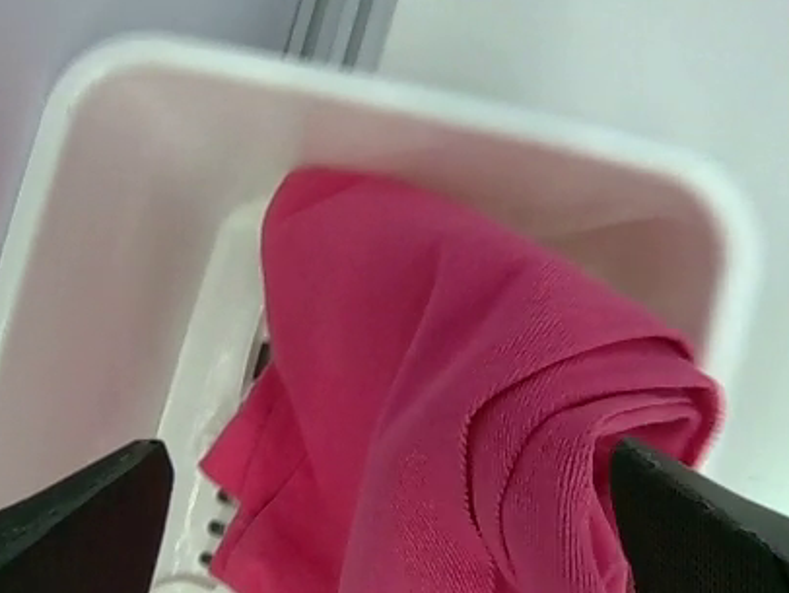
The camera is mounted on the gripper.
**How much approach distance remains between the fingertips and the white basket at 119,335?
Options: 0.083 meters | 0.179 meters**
0.179 meters

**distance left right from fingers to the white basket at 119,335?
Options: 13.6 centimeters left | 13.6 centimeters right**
13.6 centimeters left

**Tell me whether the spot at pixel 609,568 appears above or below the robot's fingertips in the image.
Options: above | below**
below

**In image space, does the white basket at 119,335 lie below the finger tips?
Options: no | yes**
no

